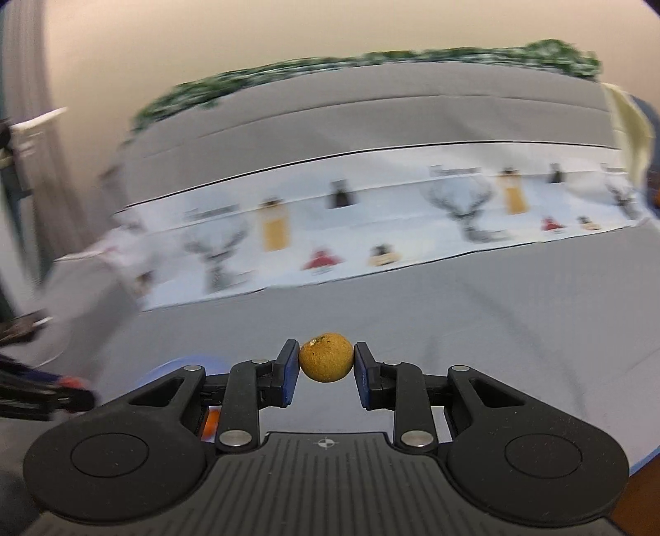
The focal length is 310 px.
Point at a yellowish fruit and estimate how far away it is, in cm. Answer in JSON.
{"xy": [324, 358], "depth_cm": 13.0}
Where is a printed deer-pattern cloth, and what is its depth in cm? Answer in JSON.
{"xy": [196, 92], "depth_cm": 69.5}
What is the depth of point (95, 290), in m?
0.511
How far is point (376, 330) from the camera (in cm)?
48.5
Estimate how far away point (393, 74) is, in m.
0.635
